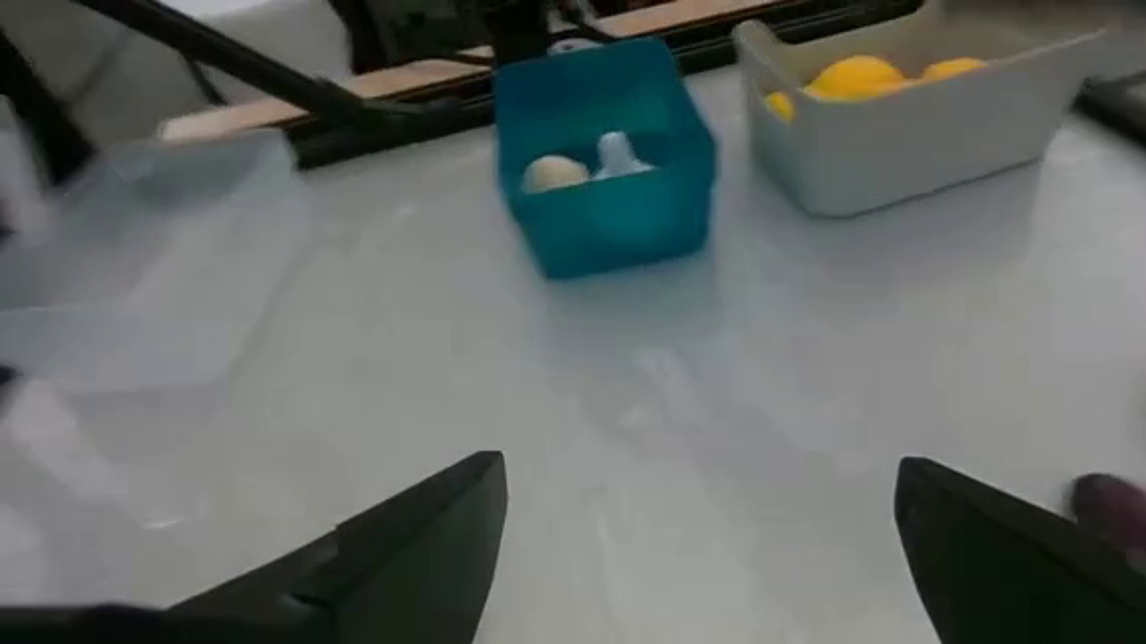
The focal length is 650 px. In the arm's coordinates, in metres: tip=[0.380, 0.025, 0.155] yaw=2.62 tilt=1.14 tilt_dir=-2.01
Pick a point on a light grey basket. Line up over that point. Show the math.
Light grey basket: pixel (859, 153)
Going straight down, the gripper lands: below the picture
Gap right in the picture: about 0.095 m
Gap up in the picture: about 0.286 m
Picture right, in the arm's axes = (cos(yaw), sin(yaw)) = (cos(2.62), sin(2.62)) = (-0.867, 0.498)
Picture up, in the arm's axes = (-sin(yaw), cos(yaw)) = (-0.498, -0.867)
Move = gap right * picture right + gap up * picture up = 0.095 * (-0.867, 0.498) + 0.286 * (-0.498, -0.867) = (-0.225, -0.201) m
Target = tip + move = (0.380, 0.025) + (-0.225, -0.201) = (0.155, -0.176) m
Distance to move = sqrt((-0.225)^2 + (-0.201)^2) = 0.302 m
Lined up before moving (within 0.02 m)? 0.302 >= 0.02, so no
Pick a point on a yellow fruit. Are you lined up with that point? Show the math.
Yellow fruit: pixel (859, 71)
Going straight down, the gripper lands: below the picture
Gap right in the picture: about 0.119 m
Gap up in the picture: about 0.391 m
Picture right, in the arm's axes = (cos(yaw), sin(yaw)) = (cos(2.62), sin(2.62)) = (-0.867, 0.498)
Picture up, in the arm's axes = (-sin(yaw), cos(yaw)) = (-0.498, -0.867)
Move = gap right * picture right + gap up * picture up = 0.119 * (-0.867, 0.498) + 0.391 * (-0.498, -0.867) = (-0.298, -0.280) m
Target = tip + move = (0.380, 0.025) + (-0.298, -0.280) = (0.082, -0.255) m
Distance to move = sqrt((-0.298)^2 + (-0.280)^2) = 0.409 m
Lined up (within 0.02 m)? 0.409 >= 0.02, so no
